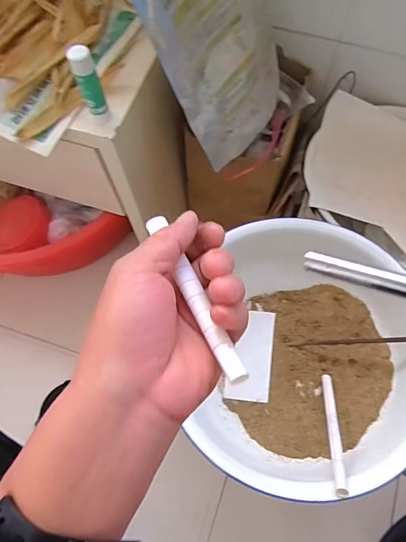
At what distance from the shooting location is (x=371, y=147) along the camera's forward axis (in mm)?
713

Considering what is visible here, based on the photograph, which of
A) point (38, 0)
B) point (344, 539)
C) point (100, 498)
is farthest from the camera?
point (344, 539)

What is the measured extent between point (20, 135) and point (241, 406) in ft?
1.506

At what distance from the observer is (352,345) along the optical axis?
583 mm

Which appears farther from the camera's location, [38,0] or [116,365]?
[38,0]

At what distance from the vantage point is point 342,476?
42.9cm

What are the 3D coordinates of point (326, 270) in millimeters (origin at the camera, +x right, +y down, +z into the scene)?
(65, 0, 208)

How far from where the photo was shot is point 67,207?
0.717 metres

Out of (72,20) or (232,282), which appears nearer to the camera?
(232,282)

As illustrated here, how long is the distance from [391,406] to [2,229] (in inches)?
27.77

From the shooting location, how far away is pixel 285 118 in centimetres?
72.3

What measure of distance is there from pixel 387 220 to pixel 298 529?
0.573 m

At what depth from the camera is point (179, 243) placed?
0.858 feet

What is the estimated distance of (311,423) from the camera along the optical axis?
0.537 m

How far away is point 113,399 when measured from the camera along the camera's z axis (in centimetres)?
21.1

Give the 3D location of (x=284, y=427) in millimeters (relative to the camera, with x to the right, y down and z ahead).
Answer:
(111, 213, 536)

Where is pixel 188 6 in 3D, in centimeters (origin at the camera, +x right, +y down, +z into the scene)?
(-1.7, -32.2, 49.9)

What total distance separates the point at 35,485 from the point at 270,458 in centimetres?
37.3

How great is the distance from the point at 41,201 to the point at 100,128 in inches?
11.14

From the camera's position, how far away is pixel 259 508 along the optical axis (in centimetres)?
72.0

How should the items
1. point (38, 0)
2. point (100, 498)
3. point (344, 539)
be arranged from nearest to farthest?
point (100, 498) < point (38, 0) < point (344, 539)

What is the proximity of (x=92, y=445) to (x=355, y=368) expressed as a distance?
460 mm

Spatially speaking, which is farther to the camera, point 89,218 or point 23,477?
point 89,218
